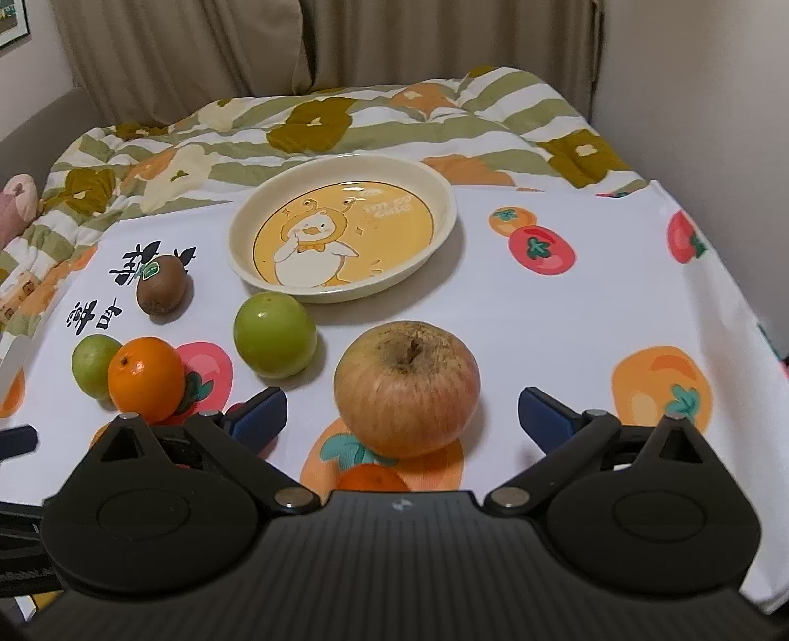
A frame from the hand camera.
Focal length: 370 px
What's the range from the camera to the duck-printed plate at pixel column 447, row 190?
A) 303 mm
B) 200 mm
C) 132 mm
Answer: A
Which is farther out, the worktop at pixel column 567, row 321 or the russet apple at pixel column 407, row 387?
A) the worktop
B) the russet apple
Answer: A
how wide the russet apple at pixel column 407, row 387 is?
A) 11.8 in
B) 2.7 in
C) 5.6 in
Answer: B
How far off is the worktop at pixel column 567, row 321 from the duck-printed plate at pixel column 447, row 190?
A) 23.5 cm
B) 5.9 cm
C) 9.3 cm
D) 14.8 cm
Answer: D
